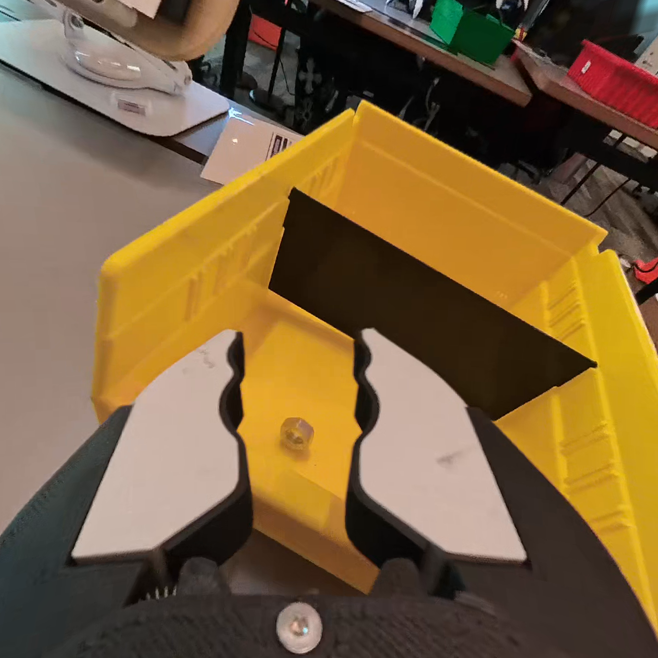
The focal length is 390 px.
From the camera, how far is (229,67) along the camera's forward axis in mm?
1752

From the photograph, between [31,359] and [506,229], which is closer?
[31,359]

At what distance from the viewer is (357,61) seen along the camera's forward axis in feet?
4.762

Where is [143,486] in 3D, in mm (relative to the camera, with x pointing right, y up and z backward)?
(-35, -30, -68)

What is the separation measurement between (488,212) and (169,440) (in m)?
0.320

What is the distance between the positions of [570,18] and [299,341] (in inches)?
103.84

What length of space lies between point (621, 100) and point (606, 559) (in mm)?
1752

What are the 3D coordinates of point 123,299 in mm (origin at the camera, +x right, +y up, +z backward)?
(-66, 8, -119)

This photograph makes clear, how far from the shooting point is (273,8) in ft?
4.659

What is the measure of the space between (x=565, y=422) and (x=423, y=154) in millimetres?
222

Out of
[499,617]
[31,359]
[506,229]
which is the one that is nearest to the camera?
[499,617]

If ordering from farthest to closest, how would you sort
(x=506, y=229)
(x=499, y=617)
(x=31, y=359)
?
(x=506, y=229), (x=31, y=359), (x=499, y=617)

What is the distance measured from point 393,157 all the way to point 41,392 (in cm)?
29.7

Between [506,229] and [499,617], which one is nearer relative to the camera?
[499,617]

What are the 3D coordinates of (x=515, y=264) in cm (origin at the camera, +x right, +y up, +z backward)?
(15.3, 5.1, -34.5)

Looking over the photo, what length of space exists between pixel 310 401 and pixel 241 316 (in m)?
0.068

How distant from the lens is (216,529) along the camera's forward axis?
65 millimetres

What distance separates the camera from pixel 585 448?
7.75 inches

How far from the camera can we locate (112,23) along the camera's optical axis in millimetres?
281

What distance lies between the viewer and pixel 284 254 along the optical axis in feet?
0.830

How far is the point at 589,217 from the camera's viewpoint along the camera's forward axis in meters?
3.379

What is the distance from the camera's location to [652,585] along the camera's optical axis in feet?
0.443
